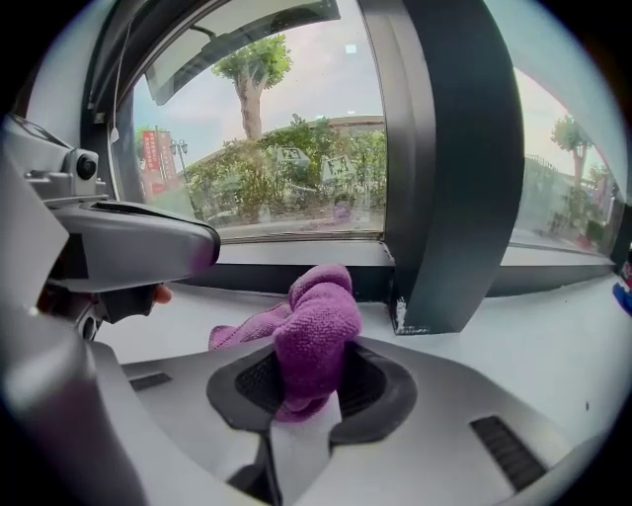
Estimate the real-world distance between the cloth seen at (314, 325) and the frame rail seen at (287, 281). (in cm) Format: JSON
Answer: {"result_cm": 10.8}
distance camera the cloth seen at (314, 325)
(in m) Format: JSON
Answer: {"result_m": 0.073}
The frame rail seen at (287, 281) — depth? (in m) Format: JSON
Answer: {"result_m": 0.176}
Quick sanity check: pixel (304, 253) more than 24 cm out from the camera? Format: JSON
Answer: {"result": false}
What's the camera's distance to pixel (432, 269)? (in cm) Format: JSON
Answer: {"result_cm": 8.6}
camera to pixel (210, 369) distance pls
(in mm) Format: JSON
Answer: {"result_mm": 47}
